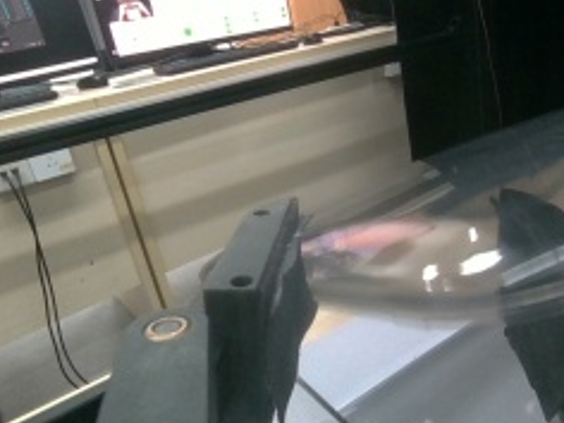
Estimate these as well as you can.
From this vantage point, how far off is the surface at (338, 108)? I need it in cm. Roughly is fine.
Somewhere near 163 cm.

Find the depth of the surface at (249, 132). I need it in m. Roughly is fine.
It's 1.50 m away.

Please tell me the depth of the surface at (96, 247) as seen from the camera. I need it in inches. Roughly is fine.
Maybe 53 in.

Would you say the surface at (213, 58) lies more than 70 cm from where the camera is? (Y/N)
Y

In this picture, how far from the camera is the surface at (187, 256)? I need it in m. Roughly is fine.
Maybe 1.50 m.

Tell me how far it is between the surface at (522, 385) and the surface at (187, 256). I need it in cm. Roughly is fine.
Close to 131 cm.

